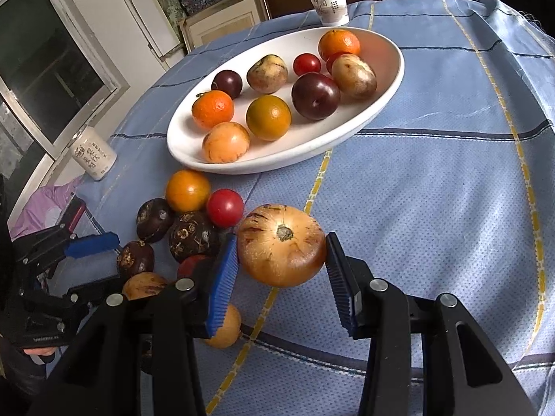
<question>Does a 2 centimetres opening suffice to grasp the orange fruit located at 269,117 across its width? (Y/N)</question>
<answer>N</answer>
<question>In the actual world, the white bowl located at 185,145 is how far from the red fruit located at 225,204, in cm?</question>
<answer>10.3</answer>
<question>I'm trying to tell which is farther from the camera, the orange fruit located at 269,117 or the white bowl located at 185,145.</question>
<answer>white bowl</answer>
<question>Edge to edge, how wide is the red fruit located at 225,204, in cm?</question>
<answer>2.7</answer>
